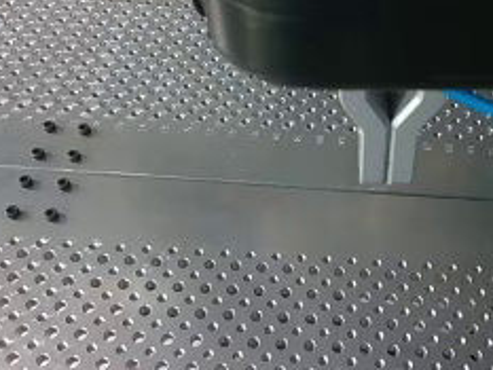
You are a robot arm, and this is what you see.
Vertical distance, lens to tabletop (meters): 0.44
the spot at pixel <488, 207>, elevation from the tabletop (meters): 0.00
